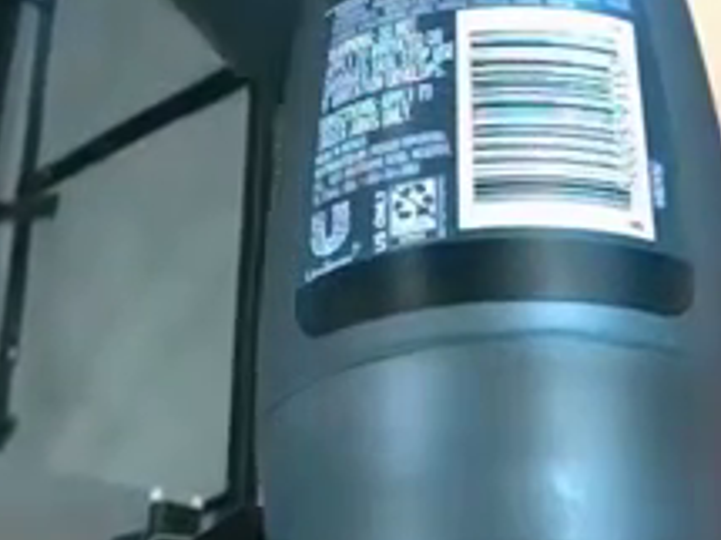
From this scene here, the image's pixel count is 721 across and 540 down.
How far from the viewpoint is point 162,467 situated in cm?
178.6

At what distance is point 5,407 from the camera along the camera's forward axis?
2116 millimetres

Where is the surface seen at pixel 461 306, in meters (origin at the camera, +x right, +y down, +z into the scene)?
(0.007, 0.003, 0.077)

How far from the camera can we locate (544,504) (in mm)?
72

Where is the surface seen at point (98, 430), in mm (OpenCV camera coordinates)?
(-460, 288, 1941)

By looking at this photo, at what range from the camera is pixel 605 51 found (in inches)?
3.38

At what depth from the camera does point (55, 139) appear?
2399 mm

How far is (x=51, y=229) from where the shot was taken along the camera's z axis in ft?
7.456

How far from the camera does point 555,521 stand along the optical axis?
72 millimetres

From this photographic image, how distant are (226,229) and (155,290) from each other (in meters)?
0.193

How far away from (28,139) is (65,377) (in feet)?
2.158

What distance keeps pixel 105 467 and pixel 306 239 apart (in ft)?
6.218

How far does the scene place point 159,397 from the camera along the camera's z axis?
1.851 metres

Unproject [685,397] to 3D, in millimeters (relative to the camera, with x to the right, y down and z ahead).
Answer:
(24, 9, 78)

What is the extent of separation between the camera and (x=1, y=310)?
221.0 centimetres

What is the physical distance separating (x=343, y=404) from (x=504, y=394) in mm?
12

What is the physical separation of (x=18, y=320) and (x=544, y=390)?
2276mm

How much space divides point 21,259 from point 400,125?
232.6 cm
